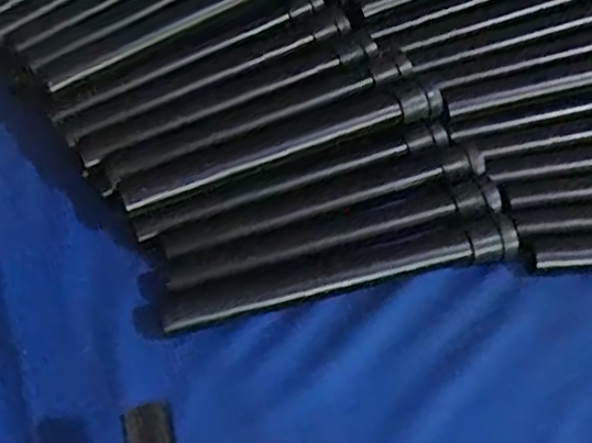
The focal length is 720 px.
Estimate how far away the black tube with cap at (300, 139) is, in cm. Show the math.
Endpoints: (122, 195), (439, 92)
Actual span ≈ 24.5 cm
Span in the image = sqrt((439 - 122)^2 + (195 - 92)^2) = 333 px
Distance from the camera = focal length * actual span / span in the image = 720 * 24.5 / 333 = 53.0 cm
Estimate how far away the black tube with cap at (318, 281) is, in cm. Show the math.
Endpoints: (162, 312), (514, 232)
Actual span ≈ 24.7 cm
Span in the image = sqrt((514 - 162)^2 + (312 - 232)^2) = 361 px
Distance from the camera = focal length * actual span / span in the image = 720 * 24.7 / 361 = 49.3 cm
